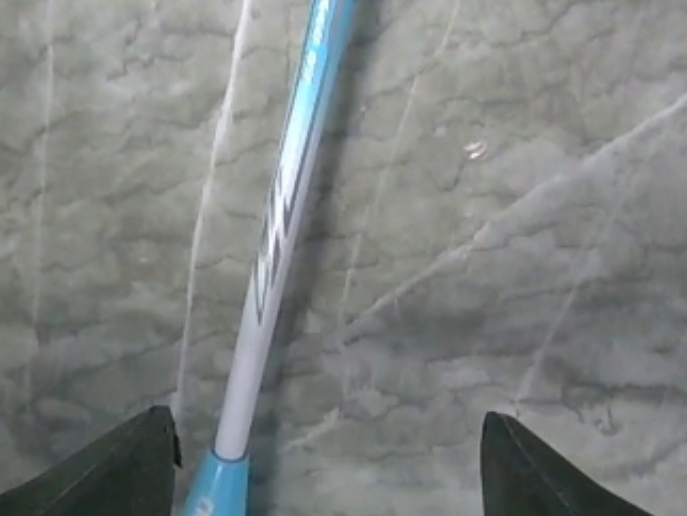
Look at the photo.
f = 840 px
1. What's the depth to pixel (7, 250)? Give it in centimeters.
19.9cm.
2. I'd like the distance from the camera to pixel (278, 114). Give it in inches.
6.4in.
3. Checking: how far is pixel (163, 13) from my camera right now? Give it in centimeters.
16.4cm.
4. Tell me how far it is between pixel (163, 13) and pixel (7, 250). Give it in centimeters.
7.2cm.
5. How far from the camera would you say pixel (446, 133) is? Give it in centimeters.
15.4cm.
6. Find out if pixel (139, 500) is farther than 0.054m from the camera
Yes.
